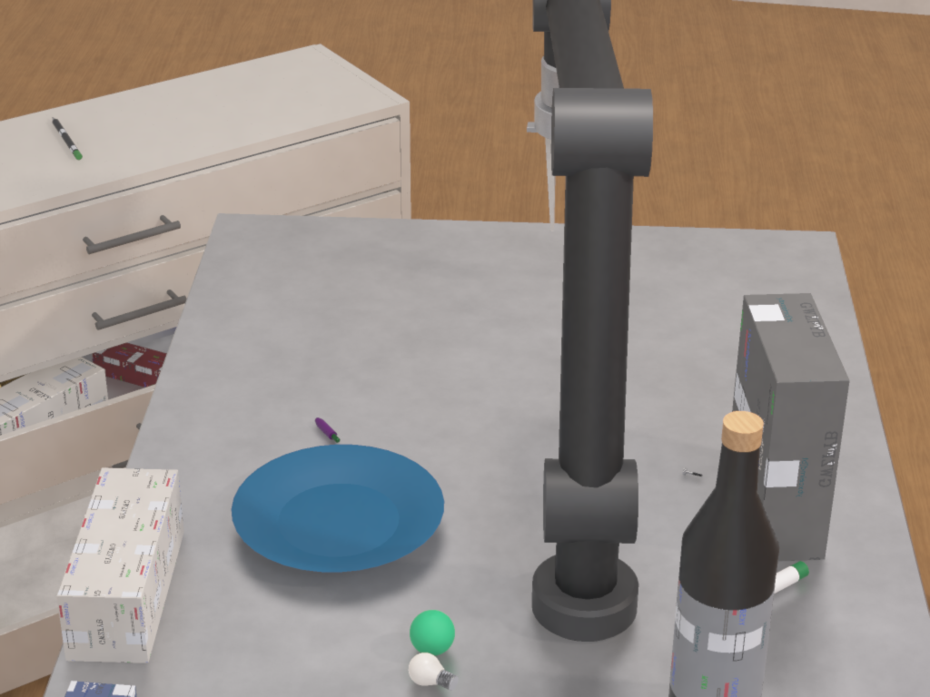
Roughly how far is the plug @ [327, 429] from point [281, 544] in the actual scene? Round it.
0.2m
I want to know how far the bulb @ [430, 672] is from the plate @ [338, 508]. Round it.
0.3m
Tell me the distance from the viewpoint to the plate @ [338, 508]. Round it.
1.8m
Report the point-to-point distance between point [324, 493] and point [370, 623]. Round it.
0.2m
